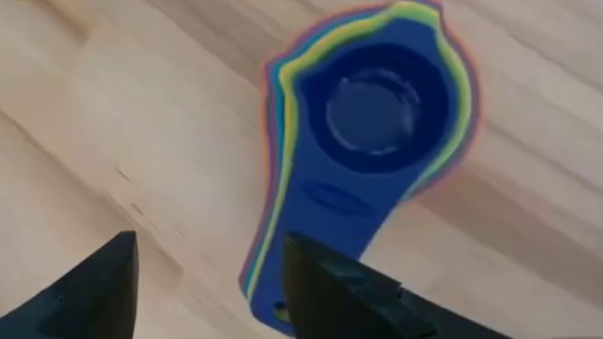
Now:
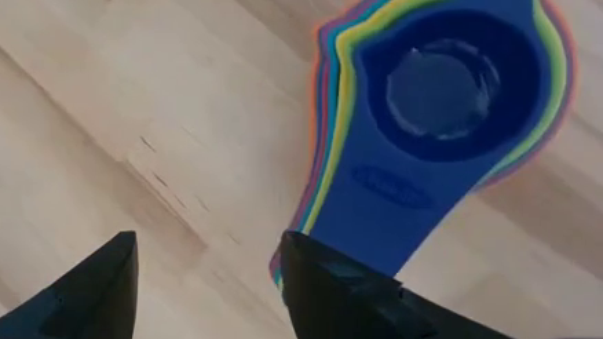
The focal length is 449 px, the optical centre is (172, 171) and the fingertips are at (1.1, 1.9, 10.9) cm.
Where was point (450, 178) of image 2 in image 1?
[385, 187]
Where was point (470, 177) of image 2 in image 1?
[401, 185]
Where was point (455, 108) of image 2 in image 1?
[385, 126]
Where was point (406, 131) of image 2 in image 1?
[346, 149]
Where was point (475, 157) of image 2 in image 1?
[405, 167]
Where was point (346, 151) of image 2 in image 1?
[295, 169]
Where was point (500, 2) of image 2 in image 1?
[410, 36]
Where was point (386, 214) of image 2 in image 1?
[333, 223]
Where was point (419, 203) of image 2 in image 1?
[361, 211]
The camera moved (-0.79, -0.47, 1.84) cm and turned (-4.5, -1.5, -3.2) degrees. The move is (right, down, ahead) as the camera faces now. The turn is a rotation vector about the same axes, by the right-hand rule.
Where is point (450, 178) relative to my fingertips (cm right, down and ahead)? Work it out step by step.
Match in image 1: (385, 187)
Lens distortion: small
Corrected for the turn = (385, 187) rotated by (4.5, 1.5, 3.2) degrees = (399, 164)
Parallax in x = 399 - 450 = -51 px
Pixels from centre = 399 - 172 = 227 px
Depth = (focal length * move right - pixels from centre * move ahead) / parallax = (449 * (-0.79) - 227 * 1.84) / (-51) = (-354.71 - 417.68) / (-51) = -772.39 / (-51) = 15.1 cm
Right of the camera = (x - centre x) * depth / focal length = (450 - 172) * 15.1 / 449 = 9.3 cm
Down from the camera = (y - centre y) * depth / focal length = (178 - 171) * 15.1 / 449 = 0.2 cm
From the fingertips = (right, down, depth) - fingertips = (9.3, 0.2, 15.1) - (1.1, 1.9, 10.9) = (8.2, -1.7, 4.2) cm
If I closed now, would that point be between the fingertips? no
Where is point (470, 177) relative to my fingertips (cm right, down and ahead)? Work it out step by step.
Match in image 1: (401, 185)
Lens distortion: small
Corrected for the turn = (401, 185) rotated by (4.5, 1.5, 3.2) degrees = (416, 163)
Parallax in x = 416 - 470 = -54 px
Pixels from centre = 416 - 172 = 244 px
Depth = (focal length * move right - pixels from centre * move ahead) / parallax = (449 * (-0.79) - 244 * 1.84) / (-54) = (-354.71 - 448.96) / (-54) = -803.67 / (-54) = 14.9 cm
Right of the camera = (x - centre x) * depth / focal length = (470 - 172) * 14.9 / 449 = 9.9 cm
Down from the camera = (y - centre y) * depth / focal length = (177 - 171) * 14.9 / 449 = 0.2 cm
From the fingertips = (right, down, depth) - fingertips = (9.9, 0.2, 14.9) - (1.1, 1.9, 10.9) = (8.8, -1.7, 4.0) cm
If I closed now, would that point be between the fingertips? no
